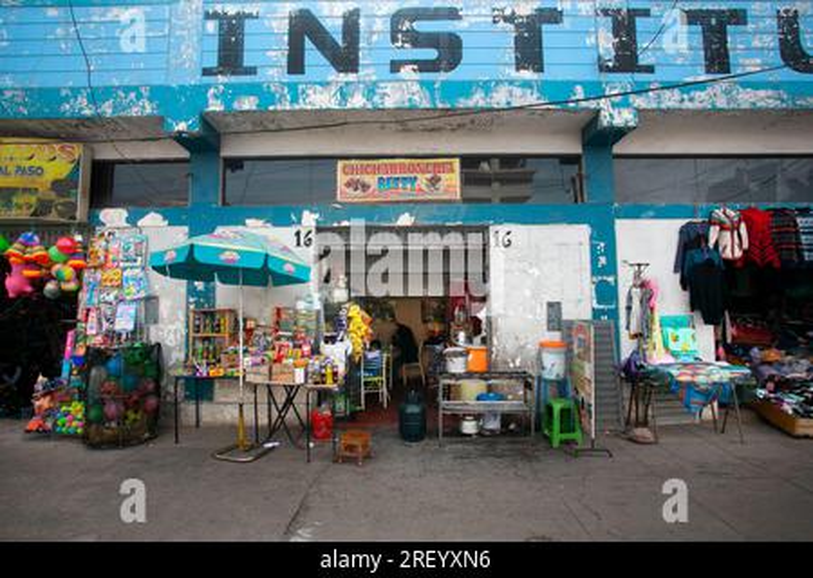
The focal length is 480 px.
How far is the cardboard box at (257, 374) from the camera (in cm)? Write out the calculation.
Edge pixels: (245, 373), (270, 373)
Actual span: about 33.8 cm
Span in pixels = 270 - 245 = 25 px
Distance = focal length * actual span / span in pixels = 480 * 33.8 / 25 = 649.0 cm
